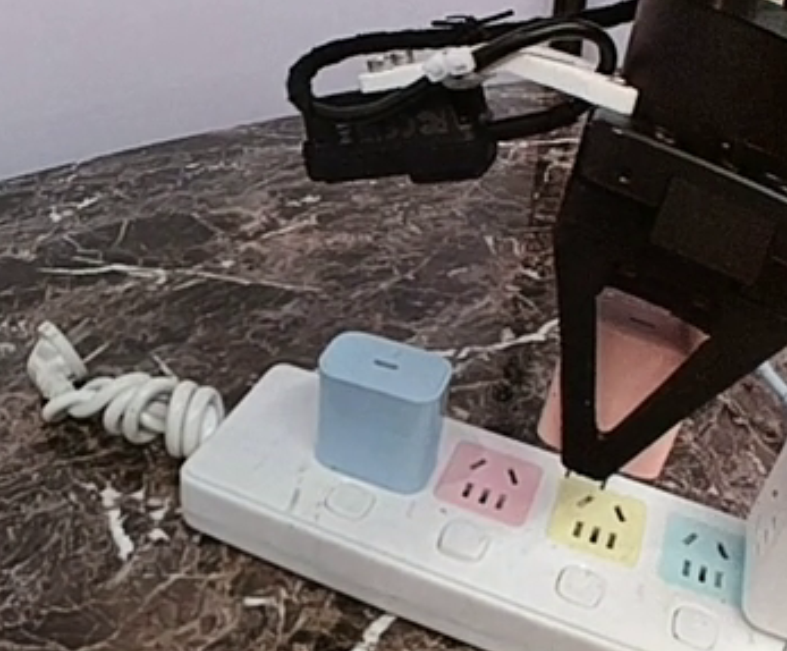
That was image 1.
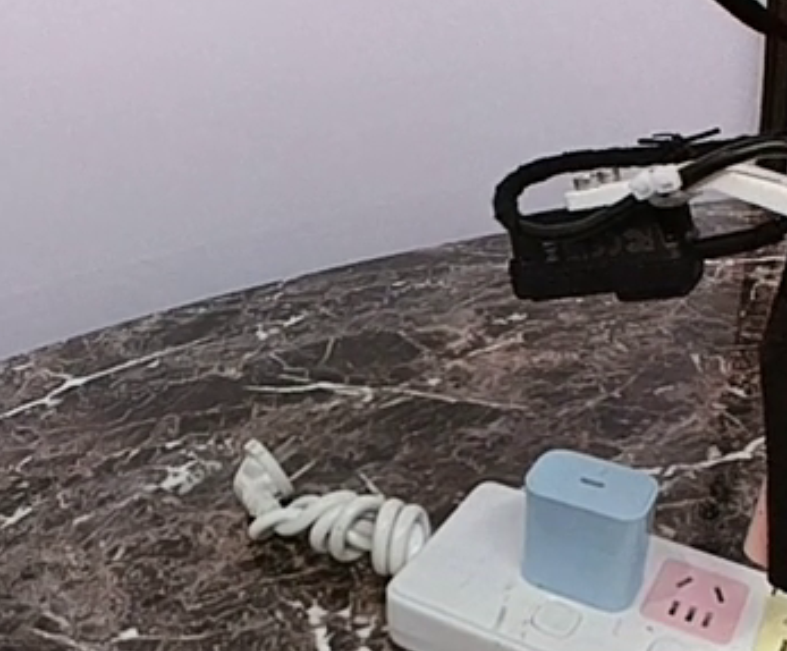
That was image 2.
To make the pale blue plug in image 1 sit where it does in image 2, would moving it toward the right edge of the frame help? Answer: Yes
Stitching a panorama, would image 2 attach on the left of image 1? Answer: Yes
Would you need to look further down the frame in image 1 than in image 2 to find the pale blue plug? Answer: No
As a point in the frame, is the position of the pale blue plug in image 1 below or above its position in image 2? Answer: Above
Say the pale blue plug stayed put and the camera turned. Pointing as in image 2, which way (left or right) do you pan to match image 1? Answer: Right
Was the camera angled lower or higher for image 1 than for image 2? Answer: Lower
